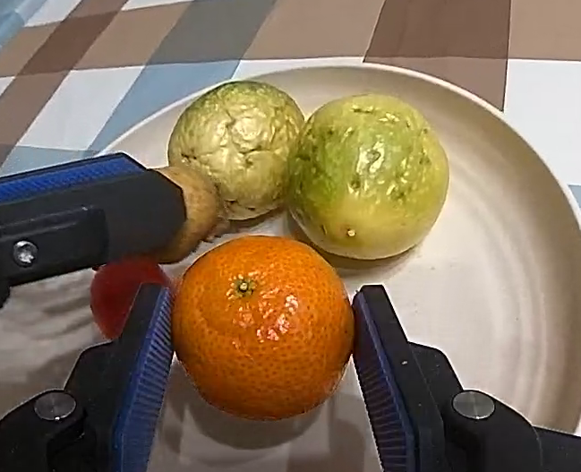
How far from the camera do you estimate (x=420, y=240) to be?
166mm

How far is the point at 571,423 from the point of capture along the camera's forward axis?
4.53 inches

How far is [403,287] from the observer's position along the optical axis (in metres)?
0.17

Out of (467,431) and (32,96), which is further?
(32,96)

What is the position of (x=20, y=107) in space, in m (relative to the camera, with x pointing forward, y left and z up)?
(0.338, 0.186, 0.085)

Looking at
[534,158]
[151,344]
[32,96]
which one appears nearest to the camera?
[151,344]

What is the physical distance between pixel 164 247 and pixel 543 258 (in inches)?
4.38

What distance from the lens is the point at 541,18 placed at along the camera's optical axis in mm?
228

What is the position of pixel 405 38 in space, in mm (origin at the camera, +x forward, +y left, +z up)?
(250, -57, 95)

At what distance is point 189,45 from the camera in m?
0.31

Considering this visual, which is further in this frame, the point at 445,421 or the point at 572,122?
the point at 572,122

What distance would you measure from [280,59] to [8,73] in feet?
0.82

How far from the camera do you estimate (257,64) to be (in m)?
0.27

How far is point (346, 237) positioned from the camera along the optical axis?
0.15 metres

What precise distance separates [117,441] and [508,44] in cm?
22.8

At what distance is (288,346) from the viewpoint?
0.11 meters

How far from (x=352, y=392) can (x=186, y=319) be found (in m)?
0.07

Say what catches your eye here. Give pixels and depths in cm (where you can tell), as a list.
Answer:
- small red fruit [124, 288]
- orange [260, 326]: 11.1 cm
